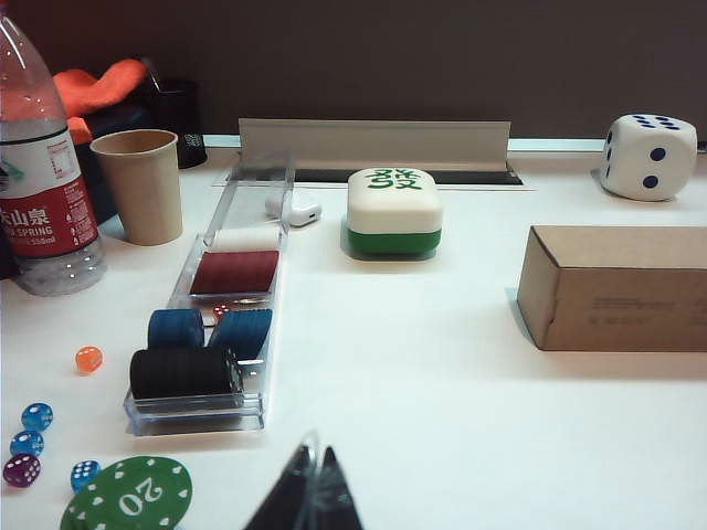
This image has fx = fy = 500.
Q1. Advance the TCP 400 mm along its approach direction: would it remain short of the box at (602, 287)? Write 1 for yes and 0 for no.
A1. 0

Q2. For the box at (602, 287), what's the left/right correction for the gripper? [millimetres] Roughly is fine.
A2. right by 162

